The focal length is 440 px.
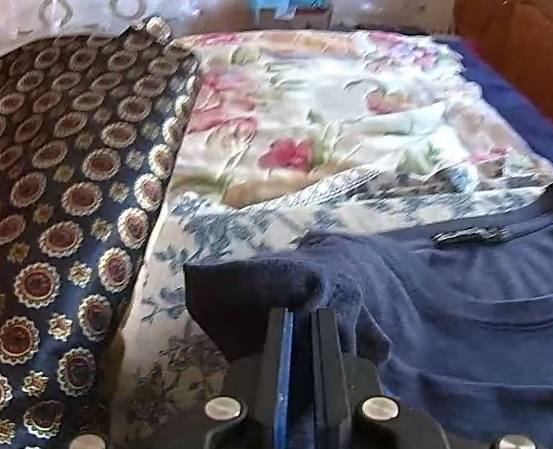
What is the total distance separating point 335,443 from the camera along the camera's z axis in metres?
0.073

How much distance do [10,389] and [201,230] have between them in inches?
6.48

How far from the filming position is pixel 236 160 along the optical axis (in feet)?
2.450

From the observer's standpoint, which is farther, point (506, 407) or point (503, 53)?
point (503, 53)

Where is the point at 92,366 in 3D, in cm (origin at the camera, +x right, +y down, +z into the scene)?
(-6.0, 4.6, 12.9)

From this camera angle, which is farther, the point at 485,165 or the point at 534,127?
the point at 534,127

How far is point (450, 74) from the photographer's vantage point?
3.542 feet

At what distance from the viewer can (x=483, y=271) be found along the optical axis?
23.5 cm

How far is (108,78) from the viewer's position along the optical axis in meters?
0.197

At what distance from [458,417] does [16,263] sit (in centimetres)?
18.7

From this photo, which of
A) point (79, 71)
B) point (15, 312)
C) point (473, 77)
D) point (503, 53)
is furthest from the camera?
point (503, 53)

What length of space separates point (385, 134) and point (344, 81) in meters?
0.249

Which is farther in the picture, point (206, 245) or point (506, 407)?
point (206, 245)

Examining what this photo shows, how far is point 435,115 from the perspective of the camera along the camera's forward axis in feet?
2.944

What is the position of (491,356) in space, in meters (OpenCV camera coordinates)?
(0.107, 0.068, 0.196)

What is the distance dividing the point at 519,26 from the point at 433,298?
1.781 meters

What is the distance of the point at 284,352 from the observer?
9.9 cm

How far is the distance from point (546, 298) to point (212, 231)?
0.200 m

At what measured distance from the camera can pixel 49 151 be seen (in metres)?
0.160

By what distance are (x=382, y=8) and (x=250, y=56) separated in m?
1.092

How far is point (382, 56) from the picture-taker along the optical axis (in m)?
1.126

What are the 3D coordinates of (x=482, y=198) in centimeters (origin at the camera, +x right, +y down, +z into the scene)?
(14.5, -1.8, 28.7)

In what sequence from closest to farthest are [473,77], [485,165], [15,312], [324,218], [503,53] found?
[15,312] < [324,218] < [485,165] < [473,77] < [503,53]
